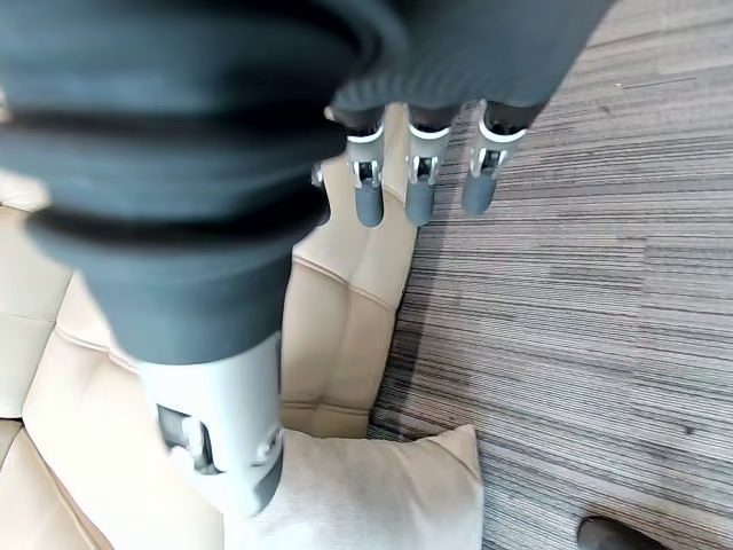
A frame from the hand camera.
Query: For the spot at 187,83 and the spot at 601,405, whose distance to the camera is larger?
Result: the spot at 601,405
Query: For the spot at 408,70 and the spot at 598,59, whose distance to the camera is larger?
Result: the spot at 598,59
Query: For the spot at 553,33 and the spot at 709,315, whose distance to the camera is larger?
Result: the spot at 709,315
Query: Find the depth of the spot at 485,47.
Result: roughly 6.7 centimeters
Query: Could you work out the distance between the spot at 485,47 and the spot at 187,83?
Result: roughly 5.4 centimeters
